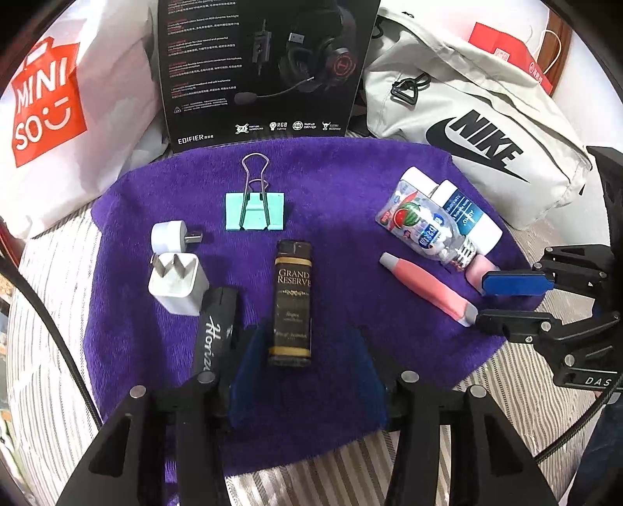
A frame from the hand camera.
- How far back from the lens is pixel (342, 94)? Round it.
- about 21 cm
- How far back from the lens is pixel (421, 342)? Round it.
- about 14 cm
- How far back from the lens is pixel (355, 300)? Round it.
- about 15 cm
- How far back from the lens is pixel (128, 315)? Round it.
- about 10 cm
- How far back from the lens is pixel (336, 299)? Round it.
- about 15 cm
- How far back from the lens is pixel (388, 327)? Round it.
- about 14 cm
